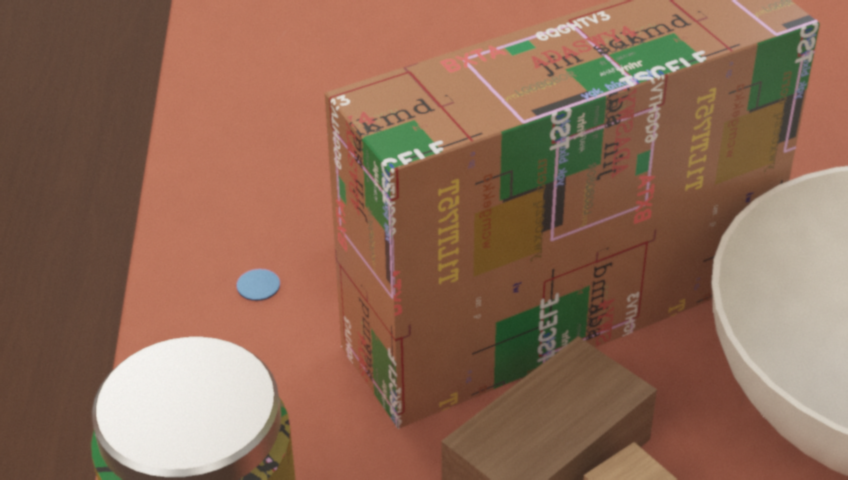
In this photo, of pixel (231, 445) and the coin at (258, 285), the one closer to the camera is pixel (231, 445).
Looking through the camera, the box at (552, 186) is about 67.9 cm away.
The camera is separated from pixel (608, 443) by 69.2 cm.
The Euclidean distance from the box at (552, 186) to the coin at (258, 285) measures 19.6 cm.
